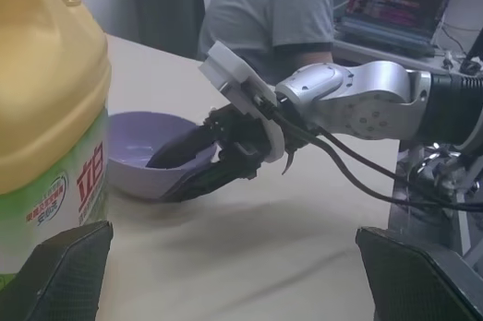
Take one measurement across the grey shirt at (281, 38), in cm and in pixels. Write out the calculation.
Actual span: about 32.6 cm
Opposite edges: (199, 38), (332, 38)
Span in pixels = 332 - 199 = 133 px
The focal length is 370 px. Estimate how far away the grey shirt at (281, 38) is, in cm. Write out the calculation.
Depth = focal length * actual span / span in pixels = 370 * 32.6 / 133 = 90.7 cm
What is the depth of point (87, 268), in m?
0.08
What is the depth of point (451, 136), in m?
0.31
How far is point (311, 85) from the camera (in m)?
0.31
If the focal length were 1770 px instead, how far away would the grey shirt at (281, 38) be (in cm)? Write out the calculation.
Depth = focal length * actual span / span in pixels = 1770 * 32.6 / 133 = 433.8 cm
